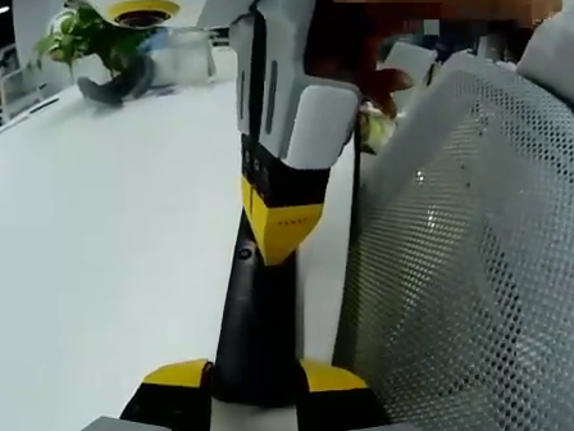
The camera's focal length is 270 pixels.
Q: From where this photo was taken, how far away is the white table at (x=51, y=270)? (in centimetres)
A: 14.9 cm.
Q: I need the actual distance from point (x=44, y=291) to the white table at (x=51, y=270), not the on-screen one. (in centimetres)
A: 2.1 cm.
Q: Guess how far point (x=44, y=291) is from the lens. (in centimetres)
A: 13.4 cm.
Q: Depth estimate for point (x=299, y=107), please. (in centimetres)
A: 8.1 cm.
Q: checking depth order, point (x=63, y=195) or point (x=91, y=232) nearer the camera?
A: Point (x=91, y=232).
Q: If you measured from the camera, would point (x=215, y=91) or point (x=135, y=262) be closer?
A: Point (x=135, y=262).
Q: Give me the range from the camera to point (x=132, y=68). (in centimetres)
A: 46.7 cm.
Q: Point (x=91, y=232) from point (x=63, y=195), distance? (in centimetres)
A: 9.4 cm.
